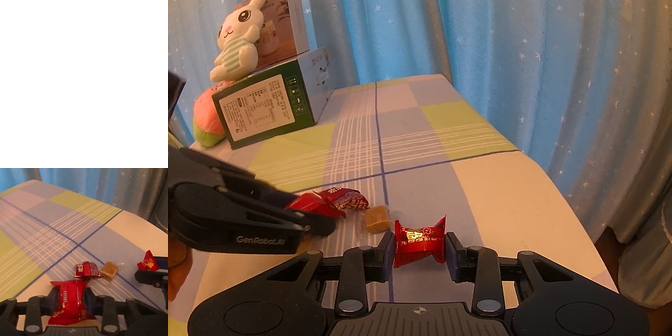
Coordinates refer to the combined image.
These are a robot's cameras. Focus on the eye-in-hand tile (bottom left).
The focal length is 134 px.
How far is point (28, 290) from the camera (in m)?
0.173
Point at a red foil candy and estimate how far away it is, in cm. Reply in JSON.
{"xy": [87, 270], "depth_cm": 16.3}
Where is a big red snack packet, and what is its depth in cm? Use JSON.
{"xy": [69, 302], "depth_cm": 12.8}
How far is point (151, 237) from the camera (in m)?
0.235
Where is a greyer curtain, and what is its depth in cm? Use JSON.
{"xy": [156, 181], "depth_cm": 79.4}
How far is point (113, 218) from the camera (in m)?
0.269
